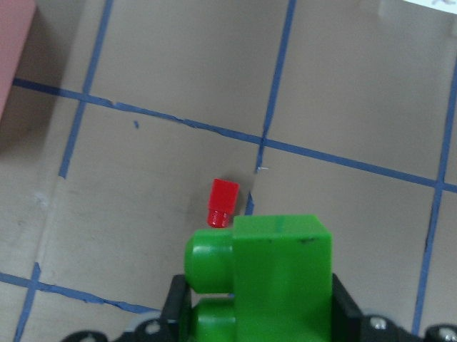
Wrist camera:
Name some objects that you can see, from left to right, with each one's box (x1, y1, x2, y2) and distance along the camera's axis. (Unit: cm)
pink box: [0, 0, 36, 118]; 39.5 cm
red toy block: [207, 179, 239, 228]; 39.1 cm

